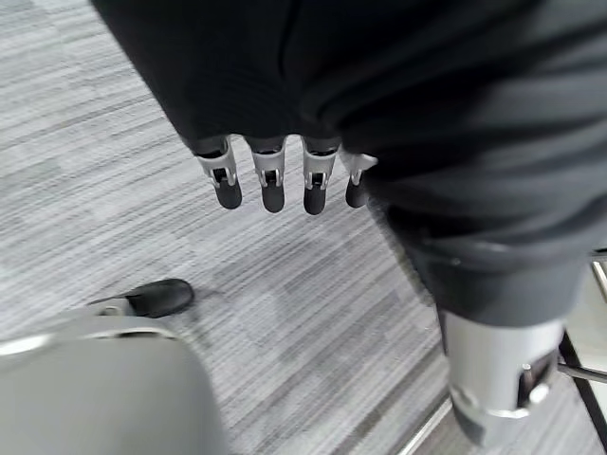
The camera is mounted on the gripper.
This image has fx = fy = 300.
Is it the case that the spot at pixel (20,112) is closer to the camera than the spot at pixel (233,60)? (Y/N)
N.
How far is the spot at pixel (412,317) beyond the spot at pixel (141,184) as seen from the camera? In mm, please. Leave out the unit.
196
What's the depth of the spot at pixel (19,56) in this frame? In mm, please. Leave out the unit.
524
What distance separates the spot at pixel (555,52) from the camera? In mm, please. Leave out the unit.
37
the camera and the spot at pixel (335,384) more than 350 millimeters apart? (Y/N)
Y.
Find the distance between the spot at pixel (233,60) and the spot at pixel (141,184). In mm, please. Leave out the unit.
605
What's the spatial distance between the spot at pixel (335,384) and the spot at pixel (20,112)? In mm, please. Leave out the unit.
817
